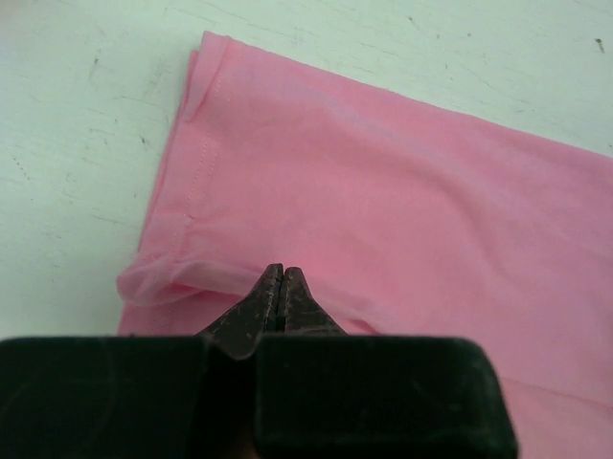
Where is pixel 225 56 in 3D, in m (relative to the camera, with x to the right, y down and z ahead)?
(-0.040, -0.096, 0.203)

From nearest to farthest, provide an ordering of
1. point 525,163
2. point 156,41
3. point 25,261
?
point 25,261 < point 156,41 < point 525,163

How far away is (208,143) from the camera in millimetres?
196

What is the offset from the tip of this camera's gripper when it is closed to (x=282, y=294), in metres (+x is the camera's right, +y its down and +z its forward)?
(0.000, 0.002, -0.037)

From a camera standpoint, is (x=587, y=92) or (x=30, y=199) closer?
(x=30, y=199)

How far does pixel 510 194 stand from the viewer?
0.708 ft

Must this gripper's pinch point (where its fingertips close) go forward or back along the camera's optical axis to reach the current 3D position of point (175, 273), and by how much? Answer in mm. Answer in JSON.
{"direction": "forward", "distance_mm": 28}

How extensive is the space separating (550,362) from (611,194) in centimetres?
10.9

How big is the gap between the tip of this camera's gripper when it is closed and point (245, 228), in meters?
0.05

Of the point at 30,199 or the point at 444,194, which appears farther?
the point at 444,194

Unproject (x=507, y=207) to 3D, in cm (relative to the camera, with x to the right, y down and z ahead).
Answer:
(12.0, -1.4, 21.5)

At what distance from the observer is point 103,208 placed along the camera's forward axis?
0.19m

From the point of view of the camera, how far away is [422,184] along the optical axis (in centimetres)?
21.0

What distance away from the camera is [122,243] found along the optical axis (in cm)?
18.5

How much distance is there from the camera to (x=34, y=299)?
177mm

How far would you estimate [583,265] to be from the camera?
217 mm

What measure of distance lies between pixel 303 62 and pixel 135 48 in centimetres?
9.0

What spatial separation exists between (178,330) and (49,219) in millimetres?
83

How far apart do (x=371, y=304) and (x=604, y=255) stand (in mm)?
147

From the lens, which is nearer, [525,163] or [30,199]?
[30,199]

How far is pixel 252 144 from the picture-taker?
200 millimetres

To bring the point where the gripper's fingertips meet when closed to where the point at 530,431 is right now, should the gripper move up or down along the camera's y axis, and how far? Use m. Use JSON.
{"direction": "down", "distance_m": 0.090}

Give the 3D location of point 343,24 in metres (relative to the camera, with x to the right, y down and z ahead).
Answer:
(0.025, -0.120, 0.215)

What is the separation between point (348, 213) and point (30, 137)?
6.52 inches

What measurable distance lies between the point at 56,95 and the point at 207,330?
172 mm

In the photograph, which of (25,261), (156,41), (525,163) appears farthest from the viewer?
(525,163)

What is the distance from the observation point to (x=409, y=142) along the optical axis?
0.693 feet
